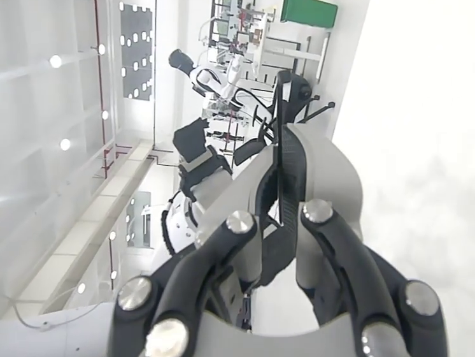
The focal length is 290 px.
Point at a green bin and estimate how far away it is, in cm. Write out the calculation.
Location: (297, 9)
Edges: (282, 6), (336, 15)
Apparent size = sqrt((336 - 282)^2 + (15 - 6)^2) = 55 px
True size ≈ 48.4 cm
Distance from the camera = focal length * true size / apparent size = 290 * 48.4 / 55 = 255.2 cm
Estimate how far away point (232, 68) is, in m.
2.837
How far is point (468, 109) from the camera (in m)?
0.249
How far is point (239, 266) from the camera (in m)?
0.084
